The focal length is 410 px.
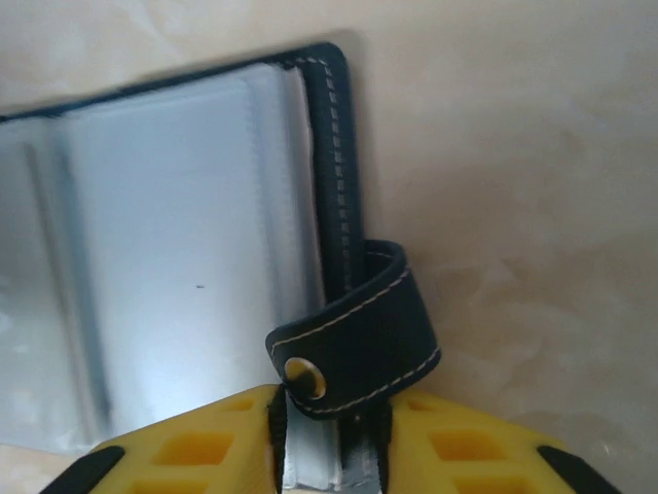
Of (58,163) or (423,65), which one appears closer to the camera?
(423,65)

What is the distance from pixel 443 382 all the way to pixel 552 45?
0.231ft

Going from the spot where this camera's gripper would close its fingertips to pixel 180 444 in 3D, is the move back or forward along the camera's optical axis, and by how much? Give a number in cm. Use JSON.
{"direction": "back", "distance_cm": 2.4}

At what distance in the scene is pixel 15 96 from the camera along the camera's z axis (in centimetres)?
11.8

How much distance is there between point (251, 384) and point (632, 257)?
8.4 centimetres

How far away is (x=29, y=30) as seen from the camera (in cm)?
11.2

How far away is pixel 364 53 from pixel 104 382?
0.358 feet

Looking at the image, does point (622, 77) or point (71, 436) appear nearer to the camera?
point (622, 77)

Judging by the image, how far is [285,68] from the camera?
3.27 inches

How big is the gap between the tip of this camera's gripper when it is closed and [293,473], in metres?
0.023

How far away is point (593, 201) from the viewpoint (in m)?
0.075

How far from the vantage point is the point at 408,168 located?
0.085 m

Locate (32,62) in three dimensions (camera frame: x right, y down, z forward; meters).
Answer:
(-0.084, -0.054, 0.114)

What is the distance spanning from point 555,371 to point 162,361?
92mm

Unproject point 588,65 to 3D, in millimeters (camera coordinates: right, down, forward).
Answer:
(47, -33, 72)

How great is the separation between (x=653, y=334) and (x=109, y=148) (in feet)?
0.408

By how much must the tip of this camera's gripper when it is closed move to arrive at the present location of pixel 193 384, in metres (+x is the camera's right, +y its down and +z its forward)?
(-0.035, -0.002, 0.009)

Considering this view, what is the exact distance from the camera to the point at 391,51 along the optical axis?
3.24 inches

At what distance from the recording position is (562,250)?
0.256 feet

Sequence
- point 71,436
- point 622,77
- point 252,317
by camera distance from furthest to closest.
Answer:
point 71,436, point 252,317, point 622,77

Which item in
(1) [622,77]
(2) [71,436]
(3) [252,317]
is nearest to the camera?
(1) [622,77]

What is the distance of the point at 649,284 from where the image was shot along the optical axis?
7.4cm

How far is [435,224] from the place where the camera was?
0.085 metres

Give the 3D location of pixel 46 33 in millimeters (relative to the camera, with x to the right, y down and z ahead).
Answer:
(-78, -60, 110)

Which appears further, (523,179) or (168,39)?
(168,39)

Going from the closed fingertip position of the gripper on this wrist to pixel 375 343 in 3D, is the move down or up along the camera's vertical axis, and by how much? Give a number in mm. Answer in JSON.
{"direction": "up", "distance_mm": 18}
